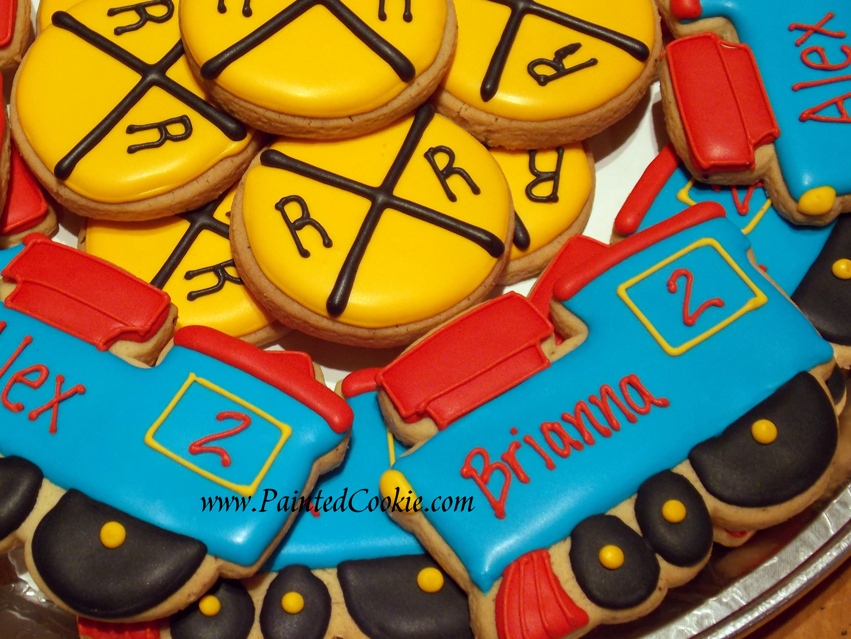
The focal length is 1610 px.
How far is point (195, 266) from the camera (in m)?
0.446
